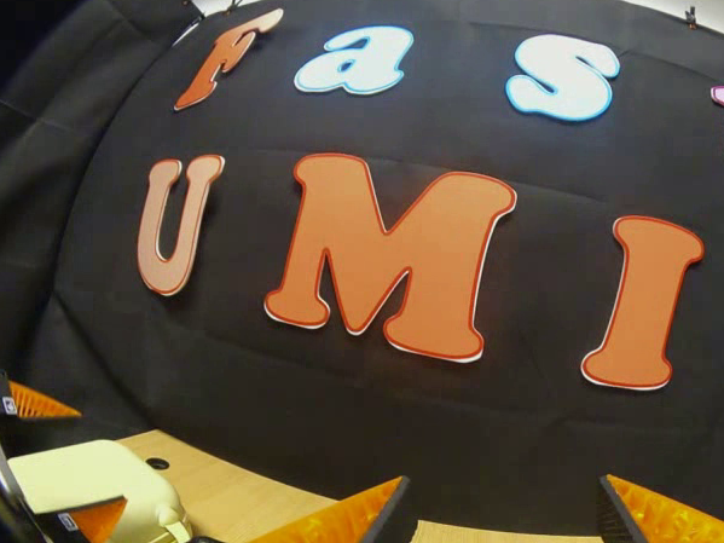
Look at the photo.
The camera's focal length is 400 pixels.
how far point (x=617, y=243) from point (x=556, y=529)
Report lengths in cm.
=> ~56.2 centimeters
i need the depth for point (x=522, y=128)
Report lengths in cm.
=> About 51.3 centimeters from the camera.
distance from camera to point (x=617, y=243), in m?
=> About 0.452 meters.
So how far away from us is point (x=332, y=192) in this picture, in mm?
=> Looks like 603 millimeters.
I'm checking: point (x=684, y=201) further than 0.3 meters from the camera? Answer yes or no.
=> Yes
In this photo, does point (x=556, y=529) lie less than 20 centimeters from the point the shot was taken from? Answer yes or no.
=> No
